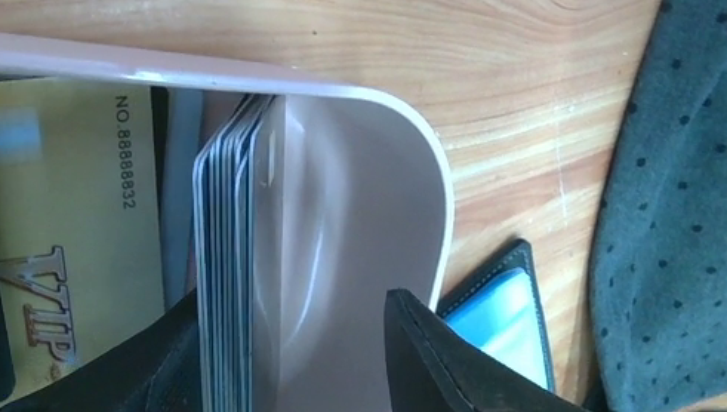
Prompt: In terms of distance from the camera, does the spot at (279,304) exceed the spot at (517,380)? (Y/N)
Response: Y.

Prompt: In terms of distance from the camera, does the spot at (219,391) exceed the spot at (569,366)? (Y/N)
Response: N.

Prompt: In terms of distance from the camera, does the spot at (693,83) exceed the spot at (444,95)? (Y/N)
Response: Y.

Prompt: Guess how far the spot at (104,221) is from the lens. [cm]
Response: 12.9 cm.

